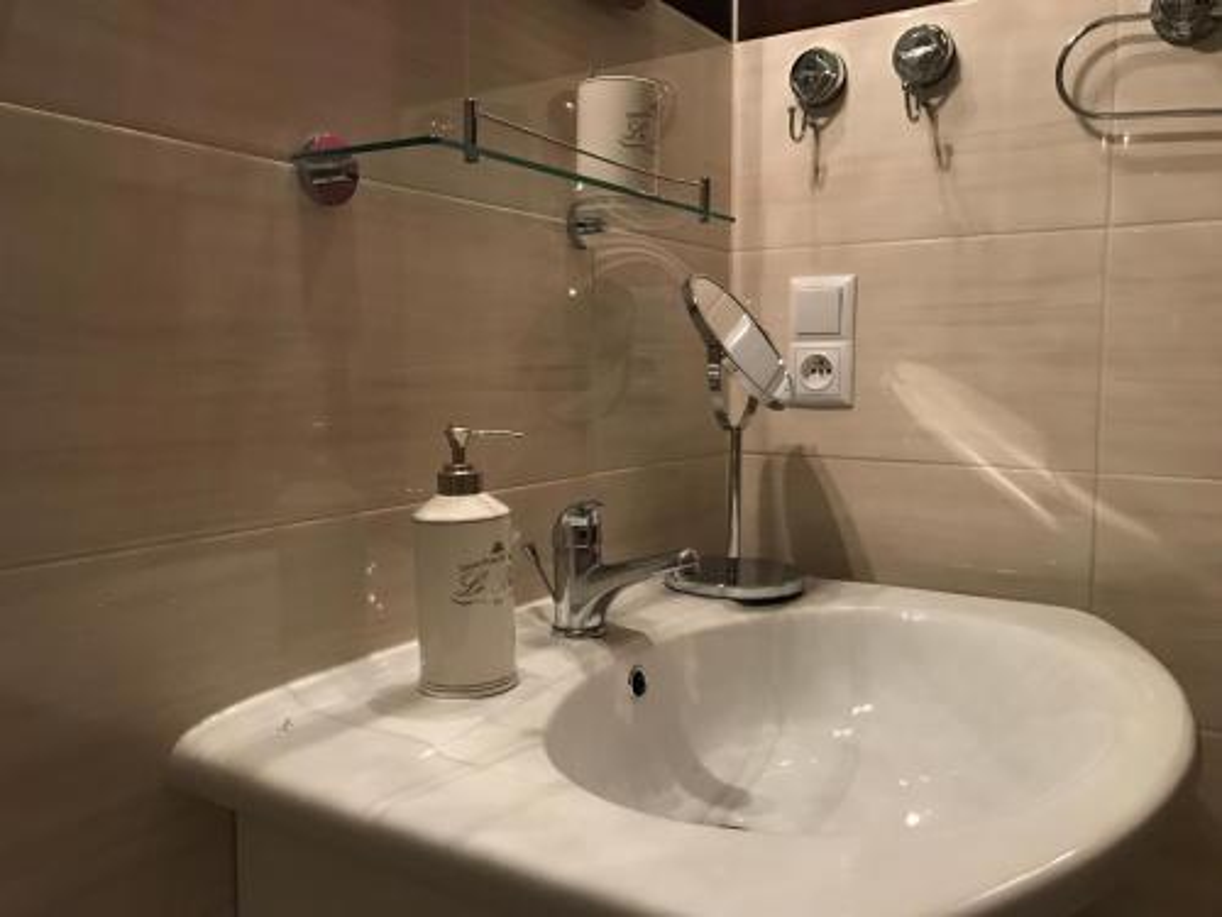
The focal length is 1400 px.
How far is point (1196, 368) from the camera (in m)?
1.211
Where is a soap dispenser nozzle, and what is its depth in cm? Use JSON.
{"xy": [460, 465], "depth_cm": 98.5}
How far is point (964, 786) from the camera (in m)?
1.112
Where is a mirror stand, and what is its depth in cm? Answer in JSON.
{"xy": [734, 563], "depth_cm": 133.5}
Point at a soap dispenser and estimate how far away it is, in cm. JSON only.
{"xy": [465, 580], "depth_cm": 96.0}
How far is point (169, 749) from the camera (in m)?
0.902
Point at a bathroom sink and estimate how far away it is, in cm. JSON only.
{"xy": [876, 725], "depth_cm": 121.4}
